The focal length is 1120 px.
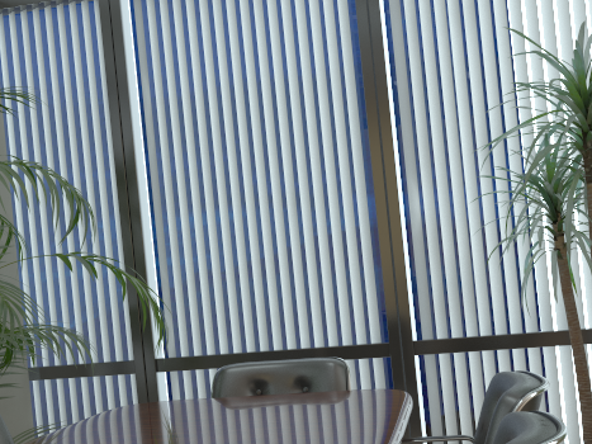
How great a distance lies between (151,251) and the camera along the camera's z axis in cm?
668

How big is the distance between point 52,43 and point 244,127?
132 cm

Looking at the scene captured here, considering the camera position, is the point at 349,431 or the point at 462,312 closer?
the point at 349,431

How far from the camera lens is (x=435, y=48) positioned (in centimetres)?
634

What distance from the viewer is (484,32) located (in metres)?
6.25

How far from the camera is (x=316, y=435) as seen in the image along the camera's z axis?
375 cm

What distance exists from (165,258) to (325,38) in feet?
5.20

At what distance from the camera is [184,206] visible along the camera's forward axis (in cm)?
660

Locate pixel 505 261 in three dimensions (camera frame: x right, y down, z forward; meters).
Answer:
(1.14, 0.22, 6.24)

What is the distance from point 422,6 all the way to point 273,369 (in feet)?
7.72

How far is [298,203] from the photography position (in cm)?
651

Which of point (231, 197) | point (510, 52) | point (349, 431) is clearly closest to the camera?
point (349, 431)

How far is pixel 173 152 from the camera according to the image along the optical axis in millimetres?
6670

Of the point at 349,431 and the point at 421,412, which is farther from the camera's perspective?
the point at 421,412

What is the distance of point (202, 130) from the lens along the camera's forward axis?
6.58 metres

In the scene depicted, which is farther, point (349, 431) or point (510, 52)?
point (510, 52)

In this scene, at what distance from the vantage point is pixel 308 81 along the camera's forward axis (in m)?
6.44

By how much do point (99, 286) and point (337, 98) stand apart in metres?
1.83

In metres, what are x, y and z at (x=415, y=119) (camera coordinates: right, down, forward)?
(0.67, -0.57, 6.37)

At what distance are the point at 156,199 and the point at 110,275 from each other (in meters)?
0.55

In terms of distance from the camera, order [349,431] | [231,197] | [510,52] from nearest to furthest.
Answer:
[349,431] → [510,52] → [231,197]

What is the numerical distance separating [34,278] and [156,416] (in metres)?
2.62

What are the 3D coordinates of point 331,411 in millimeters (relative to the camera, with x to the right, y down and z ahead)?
(132, 716, 4227)
